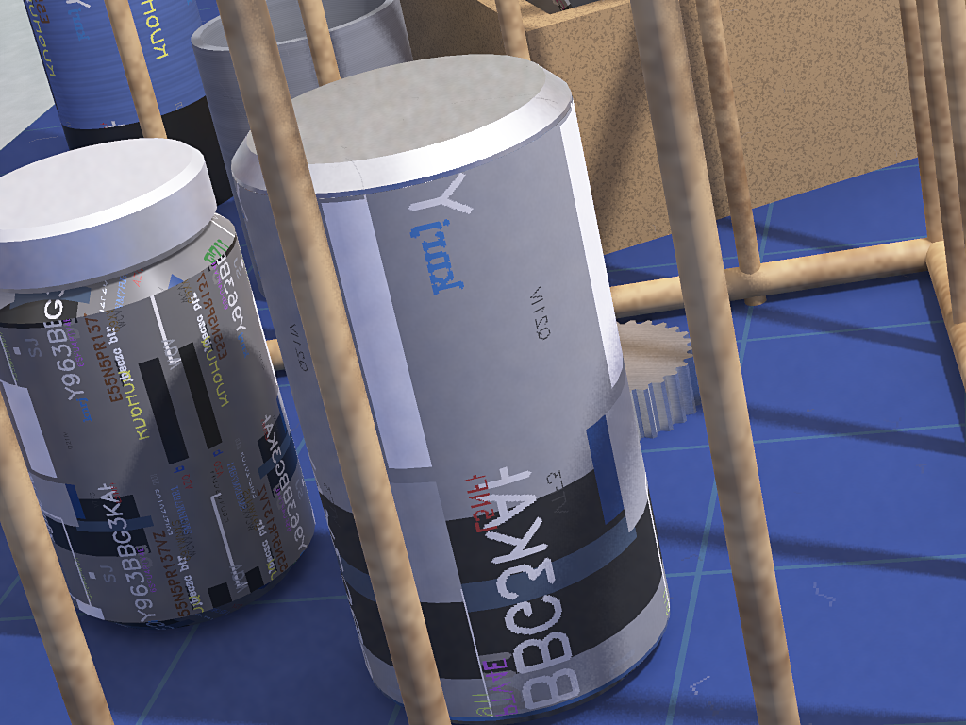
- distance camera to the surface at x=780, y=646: 28.8 centimeters.
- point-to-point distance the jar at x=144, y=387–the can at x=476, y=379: 9.8 centimeters.
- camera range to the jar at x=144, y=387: 42.8 centimeters.
